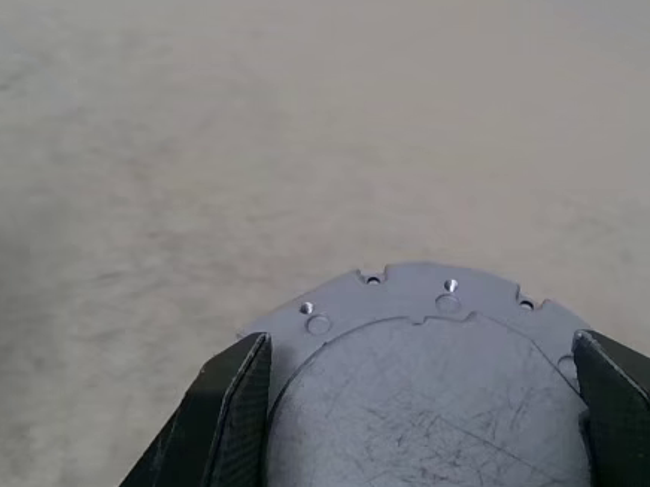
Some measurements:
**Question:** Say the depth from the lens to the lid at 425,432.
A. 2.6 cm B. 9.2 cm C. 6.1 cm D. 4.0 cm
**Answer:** B.

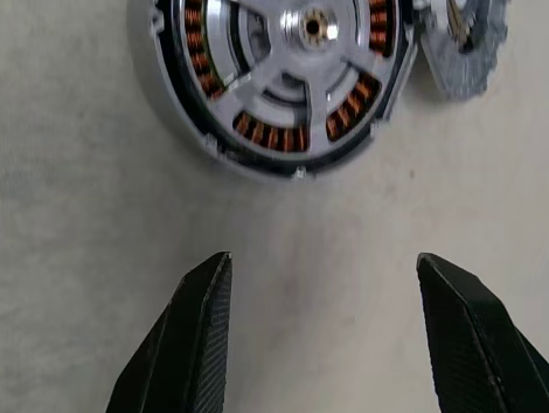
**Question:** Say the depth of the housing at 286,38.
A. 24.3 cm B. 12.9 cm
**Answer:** B.

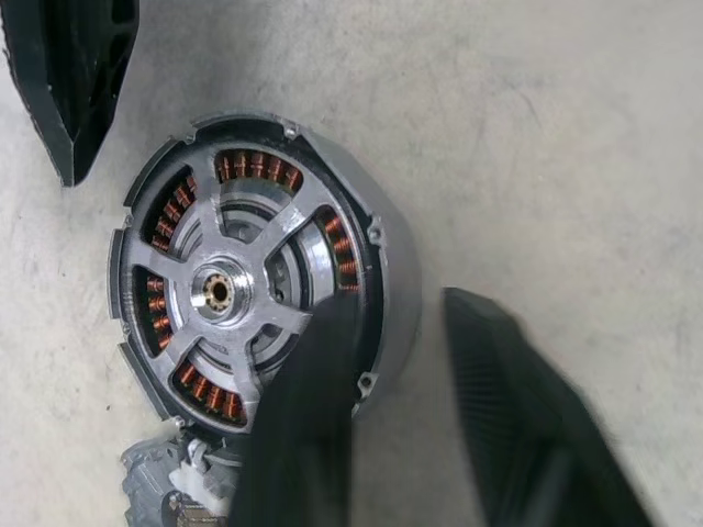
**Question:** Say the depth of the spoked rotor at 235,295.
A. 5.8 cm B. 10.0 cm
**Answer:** B.

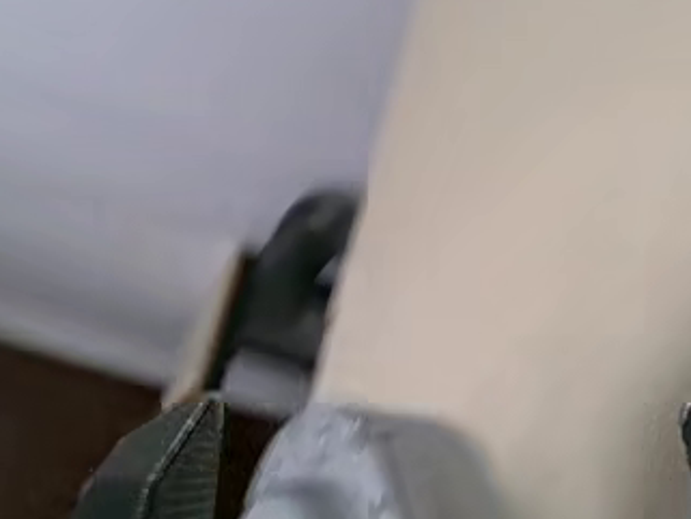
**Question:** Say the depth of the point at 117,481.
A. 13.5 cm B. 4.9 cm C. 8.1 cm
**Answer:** C.

